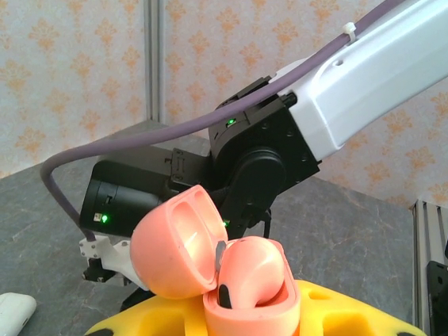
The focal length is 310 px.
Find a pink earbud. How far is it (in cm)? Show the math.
Location: (250, 273)
Endpoints: (219, 272), (283, 272)
Apparent size = 283 - 219 = 64 px
Real size ≈ 1.4 cm
Distance = focal length · real size / apparent size = 310 · 1.4 / 64 = 6.8 cm
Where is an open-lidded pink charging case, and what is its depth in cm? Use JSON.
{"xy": [175, 239], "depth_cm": 5.8}
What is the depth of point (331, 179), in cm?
77.3
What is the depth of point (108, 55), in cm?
70.9
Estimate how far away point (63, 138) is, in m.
0.671
